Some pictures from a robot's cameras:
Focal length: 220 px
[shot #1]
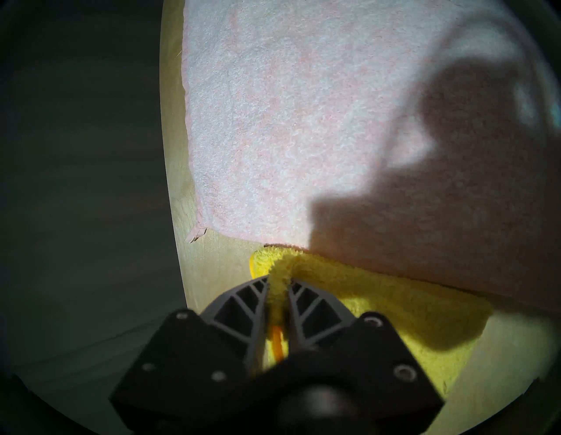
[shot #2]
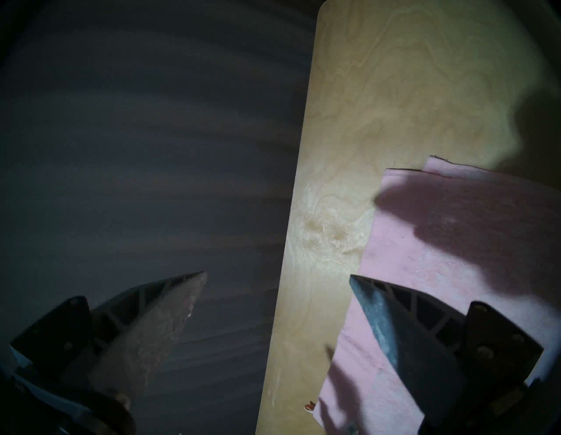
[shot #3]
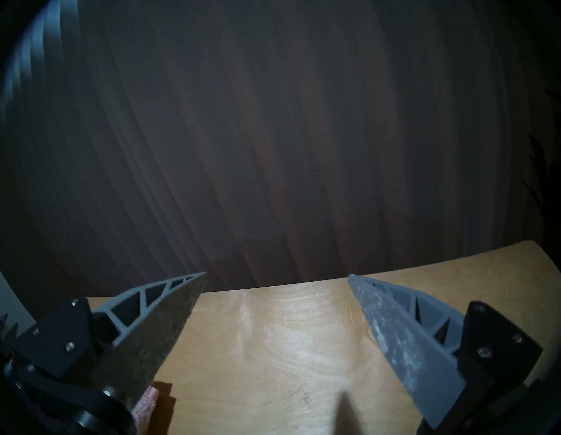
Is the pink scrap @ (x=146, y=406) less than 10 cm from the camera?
no
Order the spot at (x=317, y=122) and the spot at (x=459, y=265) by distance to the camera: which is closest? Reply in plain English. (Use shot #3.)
The spot at (x=459, y=265), it seems.
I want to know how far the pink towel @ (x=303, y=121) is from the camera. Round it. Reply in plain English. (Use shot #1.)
Somewhere near 13 cm.
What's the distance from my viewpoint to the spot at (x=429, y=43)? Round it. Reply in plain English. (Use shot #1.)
Approximately 8 cm.
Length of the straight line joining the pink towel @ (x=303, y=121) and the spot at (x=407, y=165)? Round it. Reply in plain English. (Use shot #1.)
About 7 cm apart.
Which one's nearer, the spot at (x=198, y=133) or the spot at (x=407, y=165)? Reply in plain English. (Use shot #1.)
The closer one is the spot at (x=407, y=165).
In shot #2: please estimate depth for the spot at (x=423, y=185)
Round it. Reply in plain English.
Roughly 16 cm from the viewpoint.
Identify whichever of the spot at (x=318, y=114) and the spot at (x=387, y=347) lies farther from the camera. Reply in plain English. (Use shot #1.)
I think the spot at (x=318, y=114).
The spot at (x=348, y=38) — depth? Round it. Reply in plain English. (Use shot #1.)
Roughly 10 cm from the viewpoint.
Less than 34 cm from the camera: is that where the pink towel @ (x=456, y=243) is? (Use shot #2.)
yes
